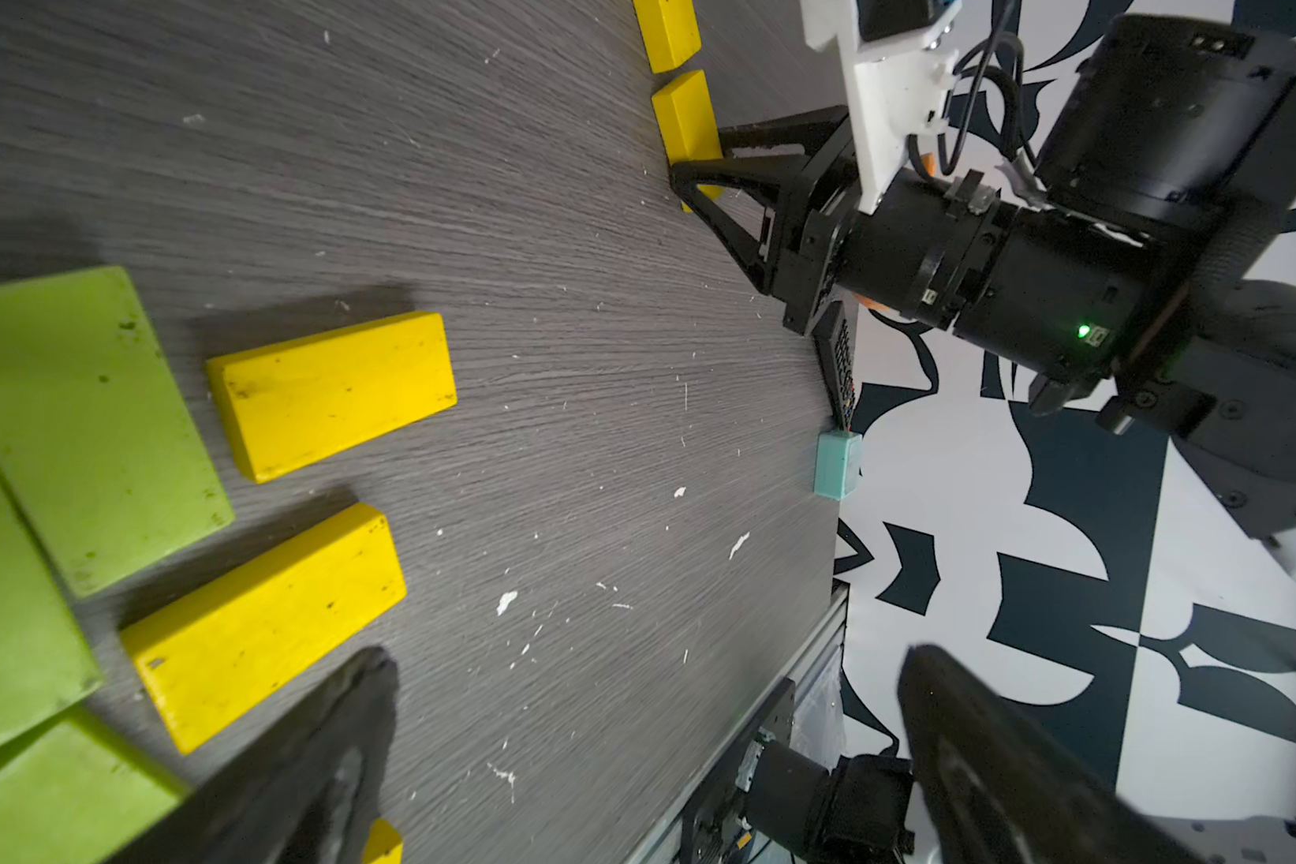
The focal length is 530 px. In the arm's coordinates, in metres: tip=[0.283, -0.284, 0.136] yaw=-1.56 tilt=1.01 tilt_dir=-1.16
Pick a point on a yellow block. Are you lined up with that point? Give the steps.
Yellow block: pixel (243, 632)
Where the gripper would land if lowered straight down: (344, 538)
Gap right in the picture ≈ -0.026 m
Gap up in the picture ≈ -0.015 m
Picture right, in the arm's axes = (cos(yaw), sin(yaw)) = (cos(-1.56), sin(-1.56)) = (0.011, -1.000)
Picture up, in the arm's axes = (-sin(yaw), cos(yaw)) = (1.000, 0.011)
Move = gap right × picture right + gap up × picture up = -0.026 × (0.011, -1.000) + (-0.015) × (1.000, 0.011) = (-0.015, 0.026) m
Goal = tip + move = (0.283, -0.284) + (-0.015, 0.026) = (0.268, -0.258) m
Length of the move = √((-0.015)² + 0.026²) = 0.030 m
Lined up (within 0.02 m)? 0.030 ≥ 0.02, so no
